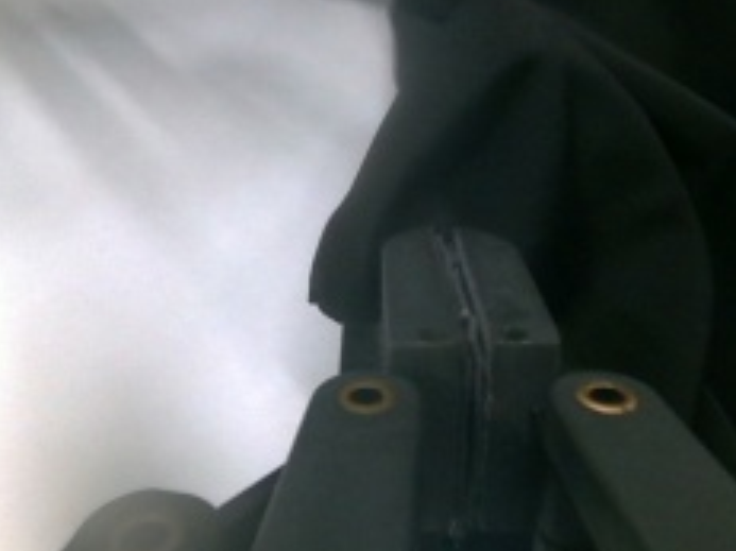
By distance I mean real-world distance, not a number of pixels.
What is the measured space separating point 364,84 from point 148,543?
15.2 centimetres

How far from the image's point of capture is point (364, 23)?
0.664 feet

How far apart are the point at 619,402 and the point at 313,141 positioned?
128 mm

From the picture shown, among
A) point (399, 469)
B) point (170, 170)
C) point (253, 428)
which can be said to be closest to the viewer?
point (399, 469)

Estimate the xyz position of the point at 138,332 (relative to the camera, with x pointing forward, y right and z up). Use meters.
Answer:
(0.161, -0.053, -0.013)

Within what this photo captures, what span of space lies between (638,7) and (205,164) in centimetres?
13.2

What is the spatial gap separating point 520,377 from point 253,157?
0.123m

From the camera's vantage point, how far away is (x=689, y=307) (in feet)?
0.387

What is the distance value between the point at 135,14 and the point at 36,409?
13.5 centimetres

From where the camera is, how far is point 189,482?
14.0 cm

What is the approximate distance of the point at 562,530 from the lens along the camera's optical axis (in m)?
0.073

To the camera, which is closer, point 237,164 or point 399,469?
point 399,469

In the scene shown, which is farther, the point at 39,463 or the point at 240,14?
the point at 240,14

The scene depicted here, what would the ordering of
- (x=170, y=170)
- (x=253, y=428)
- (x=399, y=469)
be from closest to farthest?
(x=399, y=469) → (x=253, y=428) → (x=170, y=170)

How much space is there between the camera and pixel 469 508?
0.088 m

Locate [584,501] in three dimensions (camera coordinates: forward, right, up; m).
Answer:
(0.063, 0.019, -0.020)

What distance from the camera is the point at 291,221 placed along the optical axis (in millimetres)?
170

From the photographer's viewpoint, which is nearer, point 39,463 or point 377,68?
point 39,463

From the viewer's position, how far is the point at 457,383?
0.082 metres

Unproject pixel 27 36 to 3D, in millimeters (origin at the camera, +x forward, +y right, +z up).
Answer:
(230, -115, 81)

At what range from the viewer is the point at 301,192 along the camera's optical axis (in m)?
0.174

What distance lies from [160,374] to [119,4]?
14.1 cm

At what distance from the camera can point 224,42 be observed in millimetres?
209
